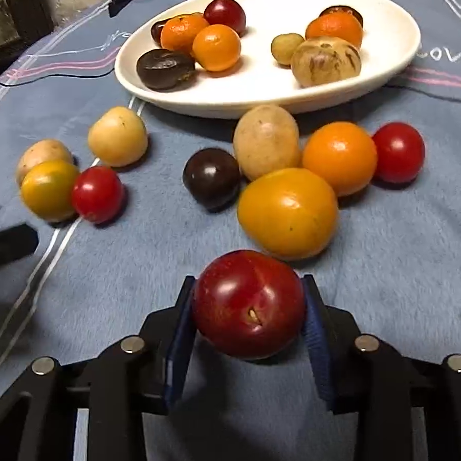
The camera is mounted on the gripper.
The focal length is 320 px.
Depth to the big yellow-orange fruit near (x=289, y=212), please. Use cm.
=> Approximately 11.4 cm.
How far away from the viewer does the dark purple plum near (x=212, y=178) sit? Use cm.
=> Maybe 14.6 cm.
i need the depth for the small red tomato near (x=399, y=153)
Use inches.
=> The small red tomato near (x=399, y=153) sits about 5.3 in away.
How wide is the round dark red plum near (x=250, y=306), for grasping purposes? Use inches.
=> Just about 1.5 in.
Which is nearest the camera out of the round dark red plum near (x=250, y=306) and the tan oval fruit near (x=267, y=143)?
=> I'd say the round dark red plum.
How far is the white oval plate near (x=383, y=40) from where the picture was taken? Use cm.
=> About 22.5 cm.
